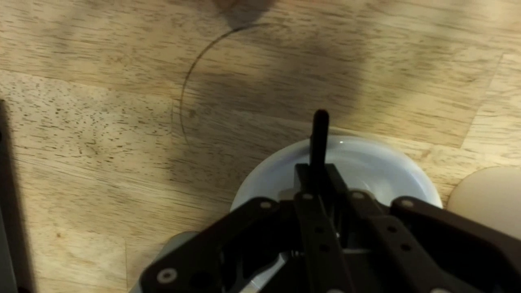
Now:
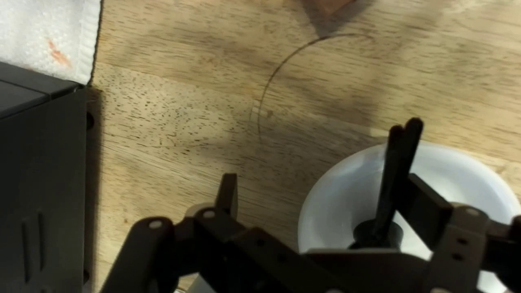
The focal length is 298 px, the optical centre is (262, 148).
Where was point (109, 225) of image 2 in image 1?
[41, 241]
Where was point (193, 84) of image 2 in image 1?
[104, 86]
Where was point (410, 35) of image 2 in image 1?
[326, 22]
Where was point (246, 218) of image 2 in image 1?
[186, 221]
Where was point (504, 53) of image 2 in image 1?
[420, 37]
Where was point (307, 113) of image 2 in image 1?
[231, 110]
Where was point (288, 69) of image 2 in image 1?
[205, 65]
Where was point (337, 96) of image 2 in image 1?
[259, 91]
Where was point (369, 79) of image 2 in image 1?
[289, 71]
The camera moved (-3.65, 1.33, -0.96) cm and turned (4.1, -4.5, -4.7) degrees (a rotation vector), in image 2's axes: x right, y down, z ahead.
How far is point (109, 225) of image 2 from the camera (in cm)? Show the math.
Same point in image 1: (41, 241)
Lens distortion: small
With the camera's turn undone = (41, 241) rotated by (-4.1, 4.5, 4.7) degrees = (64, 242)
Shift in x = 64 - 109 = -45 px
Pixels from centre = 64 - 262 = -198 px
Depth = (focal length * move right - pixels from centre * move ahead) / shift = (298 * (-3.65) - (-198) * (-0.96)) / (-45) = (-1087.7 - 190.08) / (-45) = -1277.78 / (-45) = 28.4 cm
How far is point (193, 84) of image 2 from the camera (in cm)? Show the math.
Same point in image 1: (104, 86)
Lens distortion: small
With the camera's turn undone = (104, 86) rotated by (-4.1, 4.5, 4.7) degrees = (139, 99)
Shift in x = 139 - 193 = -54 px
Pixels from centre = 139 - 262 = -123 px
Depth = (focal length * move right - pixels from centre * move ahead) / shift = (298 * (-3.65) - (-123) * (-0.96)) / (-54) = (-1087.7 - 118.08) / (-54) = -1205.78 / (-54) = 22.3 cm
